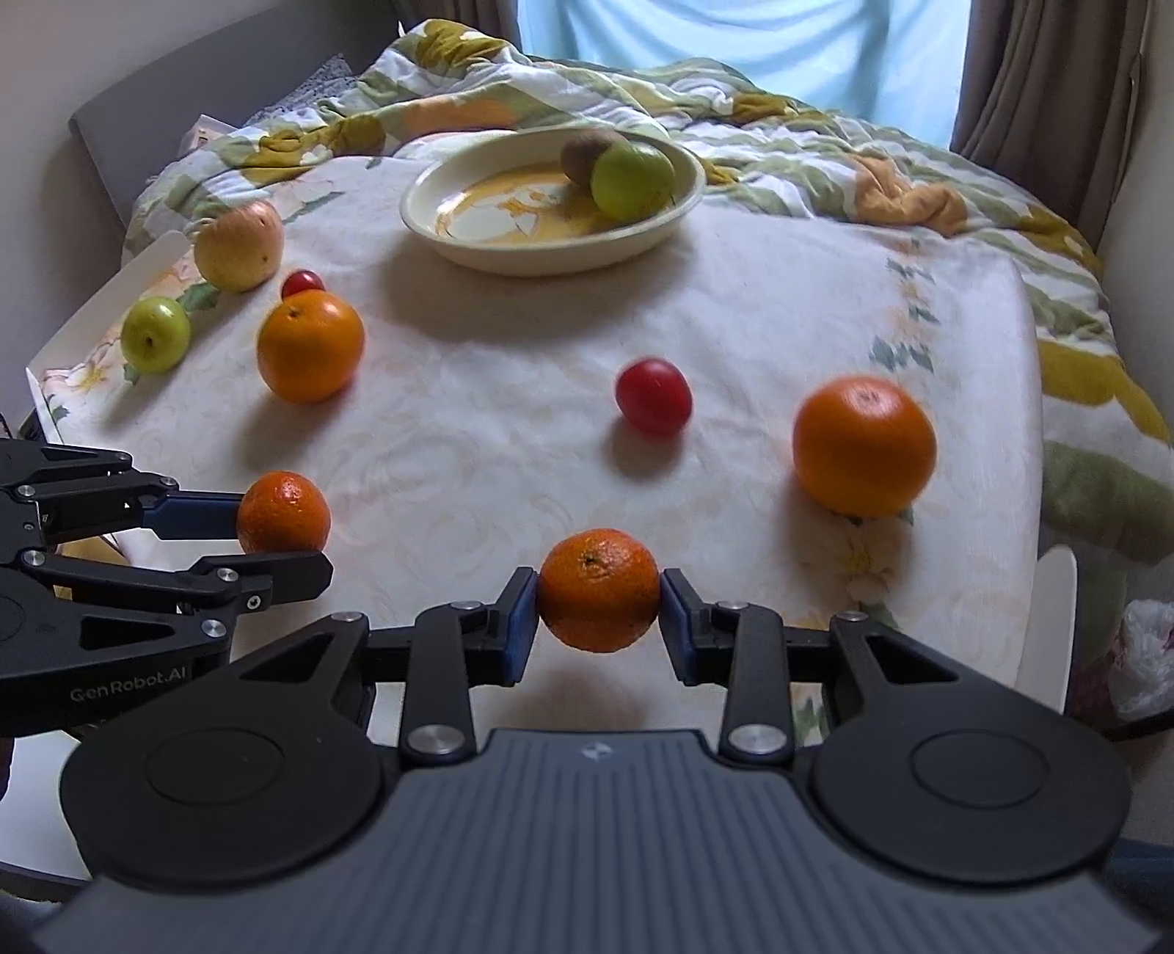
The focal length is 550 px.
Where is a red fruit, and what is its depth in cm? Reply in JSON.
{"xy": [654, 395], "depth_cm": 21.5}
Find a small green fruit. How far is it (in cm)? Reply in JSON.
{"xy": [633, 177], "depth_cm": 28.8}
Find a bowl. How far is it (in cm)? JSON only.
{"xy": [499, 207], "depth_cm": 34.8}
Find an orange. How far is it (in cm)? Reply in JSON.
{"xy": [862, 442], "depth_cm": 17.3}
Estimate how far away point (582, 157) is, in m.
0.330
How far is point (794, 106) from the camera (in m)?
0.970
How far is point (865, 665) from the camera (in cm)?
7.0
